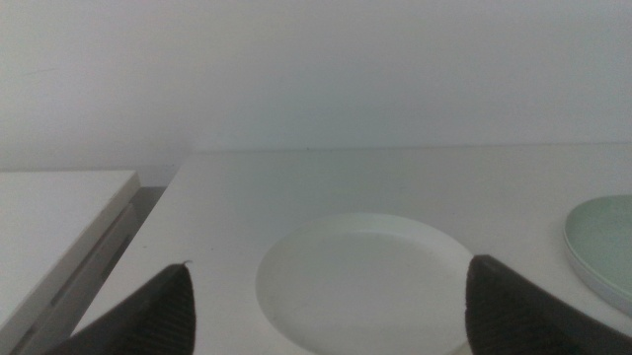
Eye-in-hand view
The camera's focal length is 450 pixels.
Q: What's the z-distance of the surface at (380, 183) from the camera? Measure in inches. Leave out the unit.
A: 21.3
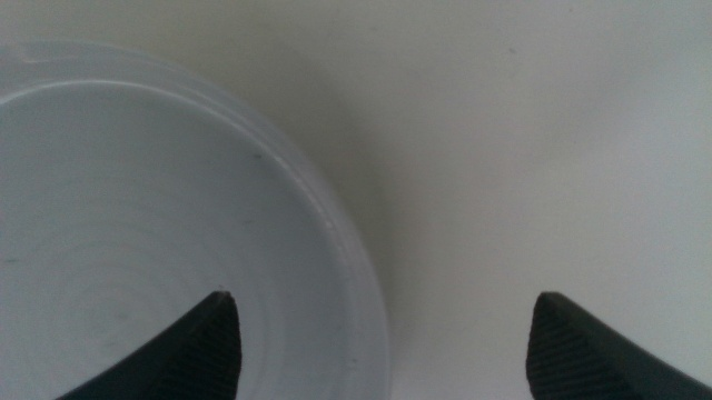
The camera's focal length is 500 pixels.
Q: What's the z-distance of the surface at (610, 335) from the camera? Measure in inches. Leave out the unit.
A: 3.8
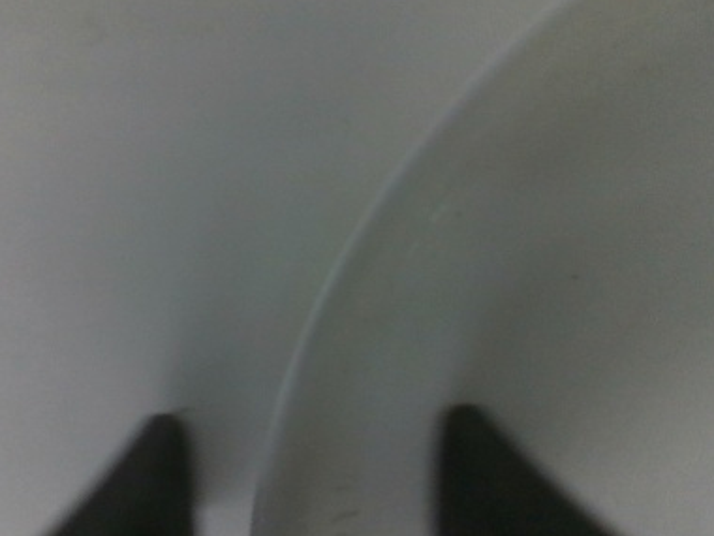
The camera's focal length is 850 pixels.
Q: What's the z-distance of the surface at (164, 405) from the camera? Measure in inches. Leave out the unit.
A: 4.8
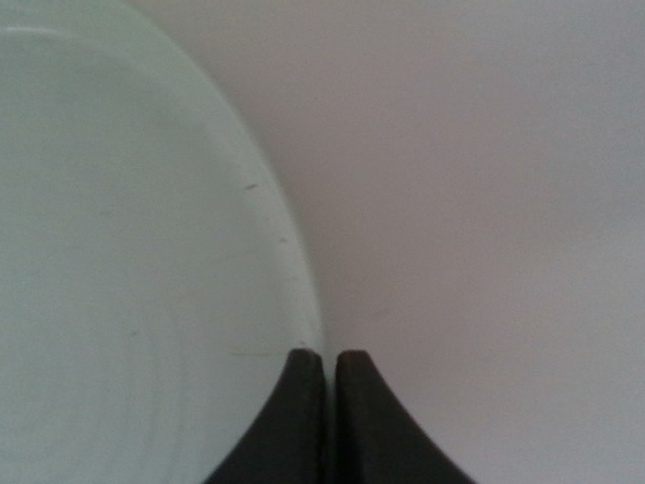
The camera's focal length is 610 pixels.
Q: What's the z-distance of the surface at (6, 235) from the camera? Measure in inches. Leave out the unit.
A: 6.9
